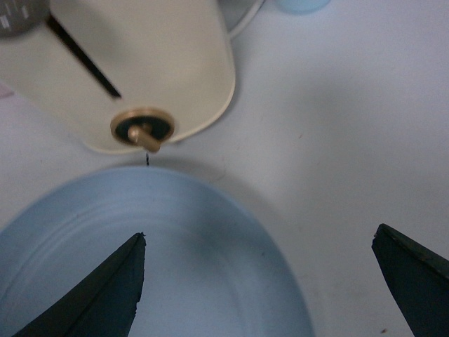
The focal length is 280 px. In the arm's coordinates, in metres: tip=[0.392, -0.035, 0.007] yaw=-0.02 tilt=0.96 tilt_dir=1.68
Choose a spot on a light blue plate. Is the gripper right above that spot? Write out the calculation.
Light blue plate: pixel (219, 279)
Going straight down, the gripper lands at: (258, 257)
Gap right in the image ≈ -0.025 m
Gap up in the image ≈ -0.010 m
Image right, in the arm's axes = (cos(yaw), sin(yaw)) = (cos(-0.02), sin(-0.02)) = (1.000, -0.020)
Image up, in the arm's axes = (-sin(yaw), cos(yaw)) = (0.020, 1.000)
Move = gap right · image right + gap up · image up = -0.025 · (1.000, -0.020) + (-0.010) · (0.020, 1.000) = (-0.025, -0.009) m
Goal = tip + move = (0.392, -0.035) + (-0.025, -0.009) = (0.367, -0.044) m
Length of the move = √((-0.025)² + (-0.009)²) = 0.027 m
Lined up (within 0.02 m)? 0.027 ≥ 0.02, so no
